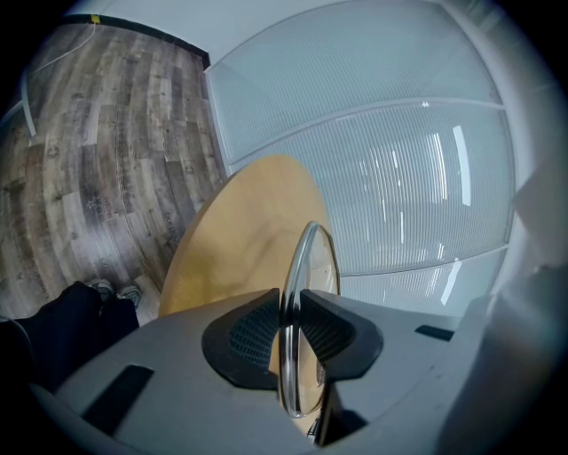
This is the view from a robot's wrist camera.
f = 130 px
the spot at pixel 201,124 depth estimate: 0.777 m
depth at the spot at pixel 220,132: 0.893 m
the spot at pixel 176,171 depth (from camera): 0.624 m
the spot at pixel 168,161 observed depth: 0.576 m
